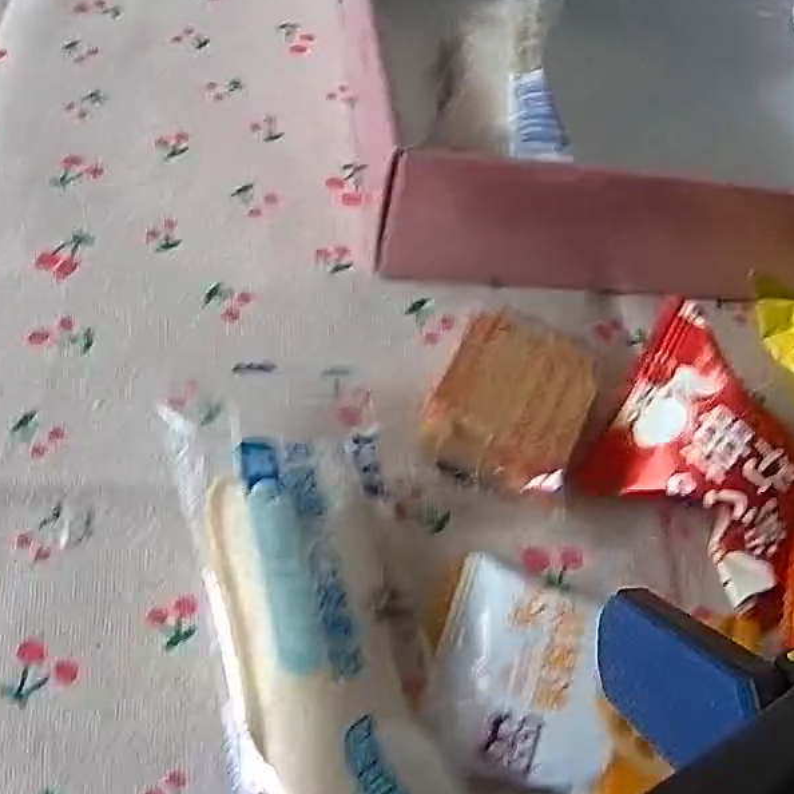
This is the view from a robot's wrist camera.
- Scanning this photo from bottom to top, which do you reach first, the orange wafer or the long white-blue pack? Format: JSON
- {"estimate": "the long white-blue pack"}
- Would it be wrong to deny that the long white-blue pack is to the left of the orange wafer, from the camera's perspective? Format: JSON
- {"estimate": "yes"}
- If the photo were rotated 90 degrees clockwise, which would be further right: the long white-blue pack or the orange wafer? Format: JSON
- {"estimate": "the orange wafer"}
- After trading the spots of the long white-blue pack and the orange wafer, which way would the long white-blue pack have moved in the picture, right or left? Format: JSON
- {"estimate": "right"}
